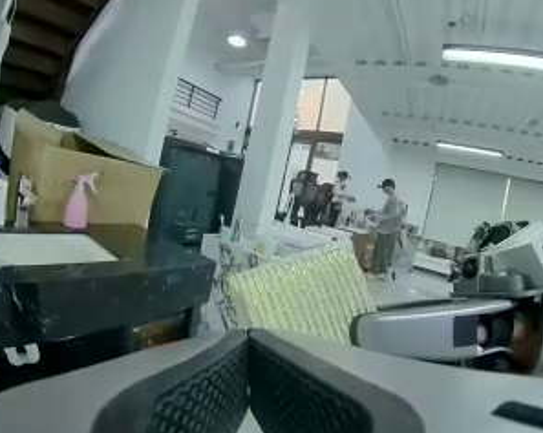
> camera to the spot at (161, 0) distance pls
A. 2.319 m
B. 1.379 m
B
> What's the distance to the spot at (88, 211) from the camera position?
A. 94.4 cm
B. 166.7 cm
A
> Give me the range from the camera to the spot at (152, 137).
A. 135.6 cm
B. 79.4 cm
A
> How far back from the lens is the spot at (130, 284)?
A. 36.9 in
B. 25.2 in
B
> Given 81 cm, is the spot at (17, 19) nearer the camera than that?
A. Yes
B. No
B
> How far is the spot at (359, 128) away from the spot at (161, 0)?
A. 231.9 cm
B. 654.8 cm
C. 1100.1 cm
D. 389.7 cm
D
